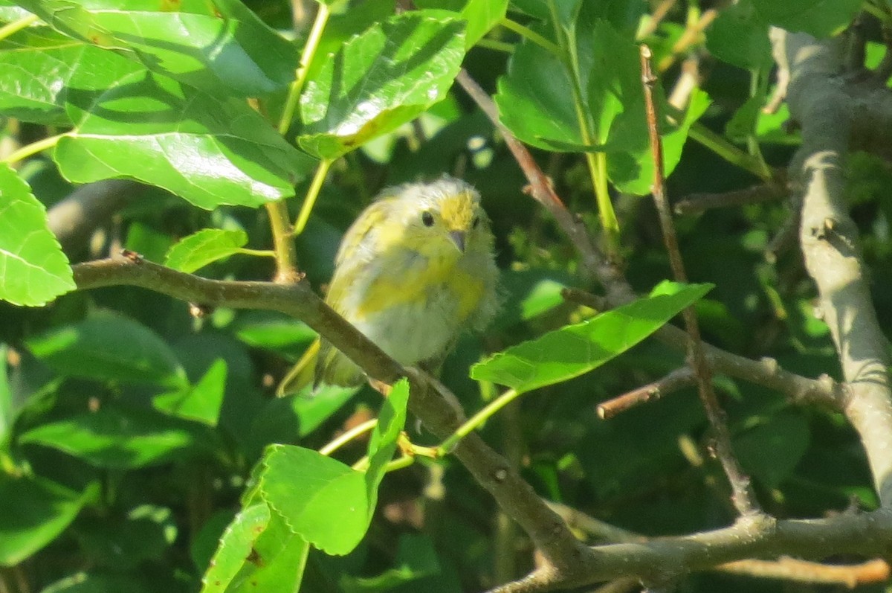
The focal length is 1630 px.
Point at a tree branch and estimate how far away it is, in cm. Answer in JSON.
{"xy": [376, 369], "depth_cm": 65.8}
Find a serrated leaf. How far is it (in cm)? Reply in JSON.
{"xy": [178, 143], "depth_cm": 62.0}
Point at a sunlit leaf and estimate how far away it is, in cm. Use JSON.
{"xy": [585, 340], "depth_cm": 59.7}
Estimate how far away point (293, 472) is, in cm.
60.0
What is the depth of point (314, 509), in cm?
58.9
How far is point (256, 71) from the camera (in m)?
0.608
